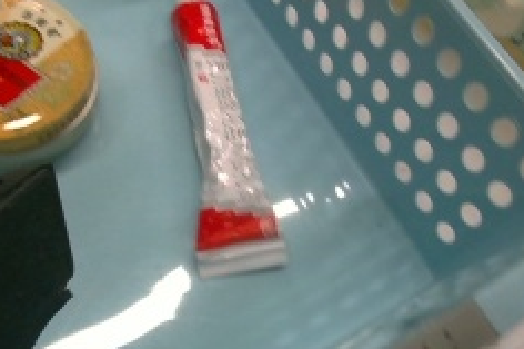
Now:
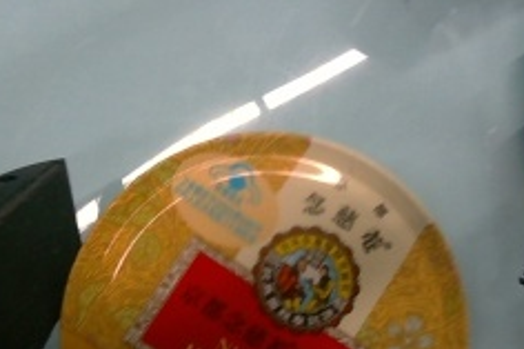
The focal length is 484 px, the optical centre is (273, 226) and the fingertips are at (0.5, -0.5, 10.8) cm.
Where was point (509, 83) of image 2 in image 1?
[165, 21]
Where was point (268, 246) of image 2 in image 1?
[0, 26]
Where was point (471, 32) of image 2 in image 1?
out of view
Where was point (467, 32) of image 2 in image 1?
out of view
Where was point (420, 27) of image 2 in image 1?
out of view
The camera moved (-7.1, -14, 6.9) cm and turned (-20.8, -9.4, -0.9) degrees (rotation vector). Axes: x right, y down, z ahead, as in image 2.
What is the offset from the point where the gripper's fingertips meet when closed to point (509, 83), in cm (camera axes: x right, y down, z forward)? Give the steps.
Same point in image 1: (165, 21)
Lens distortion: small
Without the rotation = (165, 21) rotated by (20.8, 9.4, 0.9) degrees = (235, -229)
Parallax in y = -229 - 83 = -312 px
Pixels from centre = -229 - 226 = -455 px
Depth = (focal length * move down - pixels from centre * move ahead) / parallax = (484 * (-14) - (-455) * 6.9) / (-312) = (-6776 - (-3139.5)) / (-312) = -3636.5 / (-312) = 11.7 cm
Right of the camera = (x - centre x) * depth / focal length = (509 - 273) * 11.7 / 484 = 5.7 cm
Down from the camera = (y - centre y) * depth / focal length = (83 - 226) * 11.7 / 484 = -3.5 cm
From the fingertips = (right, down, depth) - fingertips = (5.7, -3.5, 11.7) - (0.5, -0.5, 10.8) = (5.2, -3.0, 0.9) cm
Would closing now pinch that exact spot? no
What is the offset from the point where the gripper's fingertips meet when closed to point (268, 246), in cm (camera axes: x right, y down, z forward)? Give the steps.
Same point in image 1: (0, 26)
Lens distortion: small
Without the rotation = (0, 26) rotated by (20.8, 9.4, 0.9) degrees = (49, -202)
Parallax in y = -202 - 246 = -448 px
Pixels from centre = -202 - 226 = -428 px
Depth = (focal length * move down - pixels from centre * move ahead) / parallax = (484 * (-14) - (-428) * 6.9) / (-448) = (-6776 - (-2953.2)) / (-448) = -3822.8 / (-448) = 8.5 cm
Right of the camera = (x - centre x) * depth / focal length = (268 - 273) * 8.5 / 484 = -0.1 cm
Down from the camera = (y - centre y) * depth / focal length = (246 - 226) * 8.5 / 484 = 0.4 cm
From the fingertips = (right, down, depth) - fingertips = (-0.1, 0.4, 8.5) - (0.5, -0.5, 10.8) = (-0.6, 0.9, -2.3) cm
Would closing now pinch that exact spot? yes
